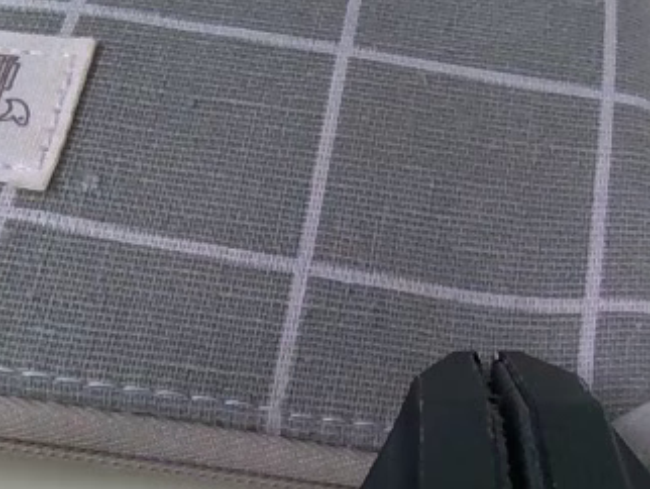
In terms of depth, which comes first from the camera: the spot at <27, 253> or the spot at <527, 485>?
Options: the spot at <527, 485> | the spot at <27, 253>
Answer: the spot at <527, 485>
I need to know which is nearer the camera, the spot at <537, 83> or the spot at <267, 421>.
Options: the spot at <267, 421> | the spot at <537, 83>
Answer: the spot at <267, 421>
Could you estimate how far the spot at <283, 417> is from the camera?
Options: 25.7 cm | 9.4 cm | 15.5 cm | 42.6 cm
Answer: 9.4 cm
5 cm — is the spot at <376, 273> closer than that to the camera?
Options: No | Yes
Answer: No
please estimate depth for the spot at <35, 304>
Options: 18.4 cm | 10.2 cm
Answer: 10.2 cm
